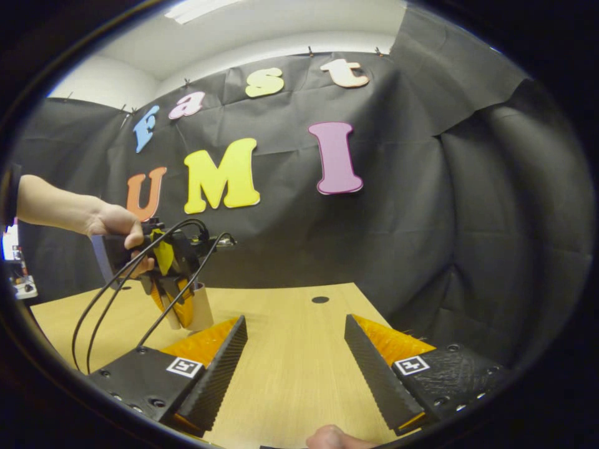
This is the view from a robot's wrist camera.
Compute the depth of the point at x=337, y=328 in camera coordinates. ~38.5 cm
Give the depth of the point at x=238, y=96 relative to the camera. ~76.4 cm
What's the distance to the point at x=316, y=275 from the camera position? ~70.0 cm
